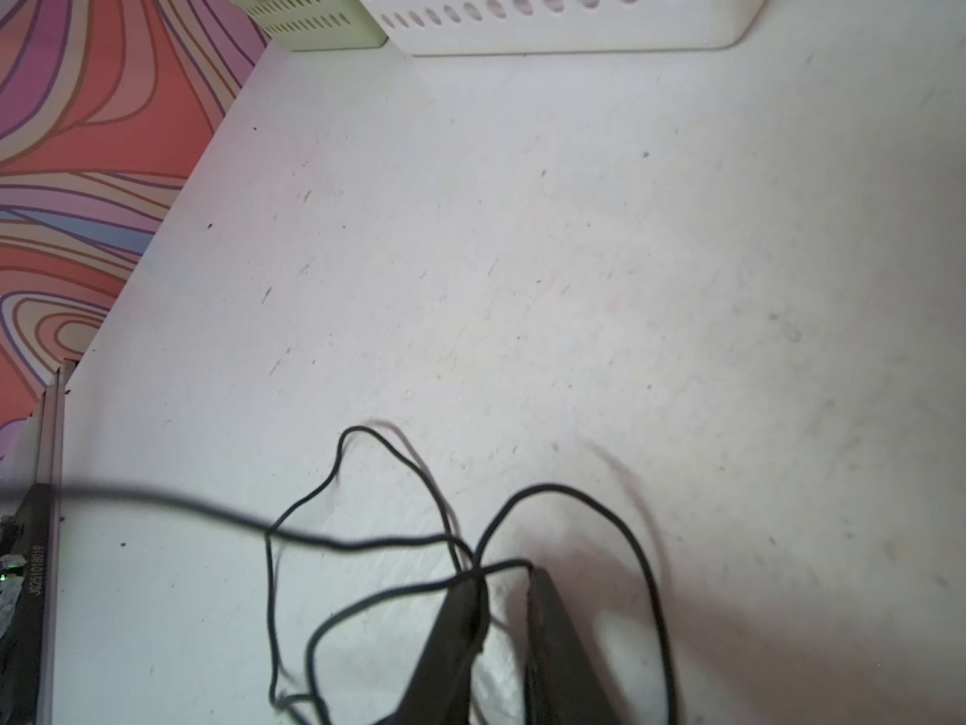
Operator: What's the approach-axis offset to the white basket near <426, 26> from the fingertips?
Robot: 17.7 centimeters.
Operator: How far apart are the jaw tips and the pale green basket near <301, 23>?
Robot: Estimated at 37.6 centimeters.
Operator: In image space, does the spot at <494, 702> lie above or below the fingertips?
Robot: The spot at <494, 702> appears below the fingertips in the image.
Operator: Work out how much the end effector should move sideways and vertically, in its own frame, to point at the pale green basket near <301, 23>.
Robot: Move the gripper 13.7 centimeters left and 16.0 centimeters up.
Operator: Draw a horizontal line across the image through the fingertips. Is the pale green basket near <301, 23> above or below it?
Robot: In the image, the pale green basket near <301, 23> is above the fingertips.
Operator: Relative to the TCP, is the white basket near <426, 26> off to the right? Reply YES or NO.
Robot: NO
